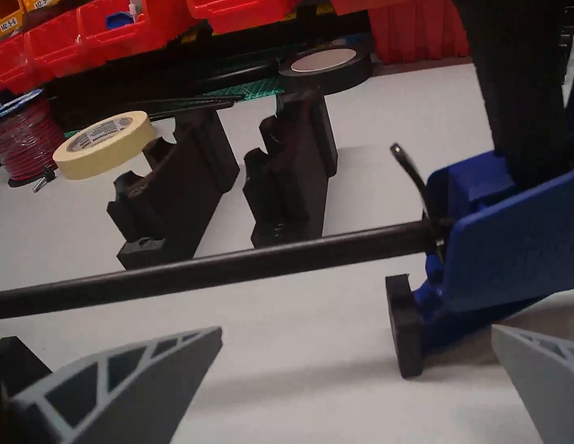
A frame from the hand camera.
[request] Assess if the point at [351, 39] is at a larger distance from the camera than the point at [255, 212].
[reply] Yes.
[request] Assess if the point at [425, 231] is at a larger distance from the camera than the point at [342, 372].
[reply] No.
[request] Assess if the point at [264, 212] is at a larger distance from the camera than the point at [57, 243].
[reply] No.
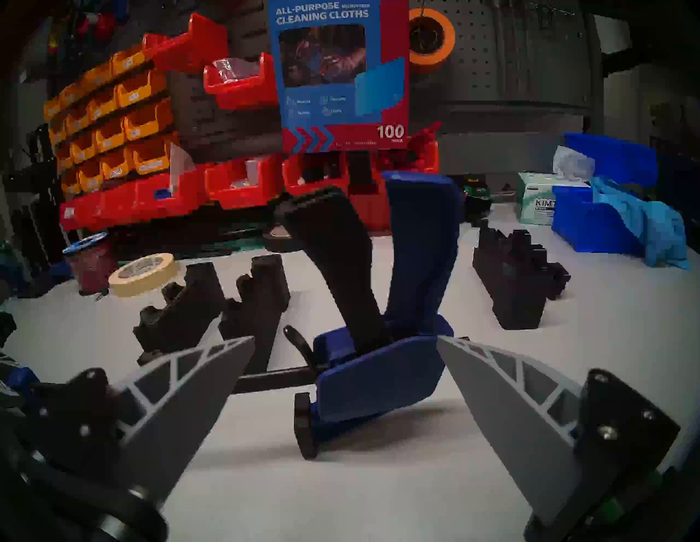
[request] Assess if the point at [501, 329] is at a larger distance from the camera than the point at [322, 210].
[reply] Yes.
[request] Assess if the point at [109, 106] is at a larger distance from the camera than the point at [300, 412].
[reply] Yes.
[request] Assess if the point at [305, 505] is at a larger distance from the camera than the point at [283, 456].
[reply] No.
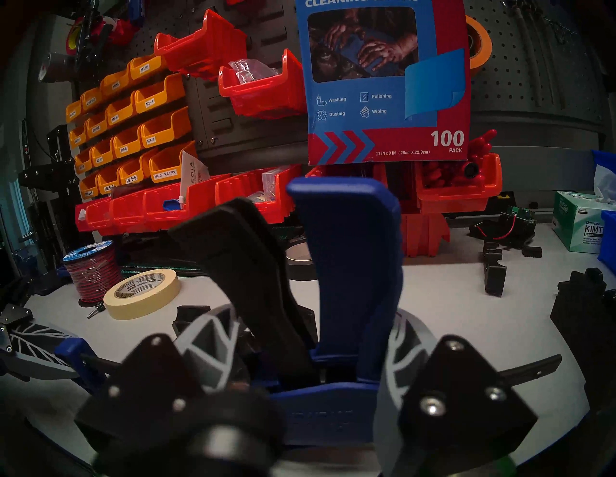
[request] Assess if the point at [274, 338] is at a larger distance from the camera than the point at [222, 114].
[reply] No.
[request] Assess if the point at [333, 107] is at a larger distance from the camera than the point at [210, 70].
[reply] No.
[request] Assess if the point at [385, 38] is at a larger distance from the camera than the point at [97, 111].
[reply] No.
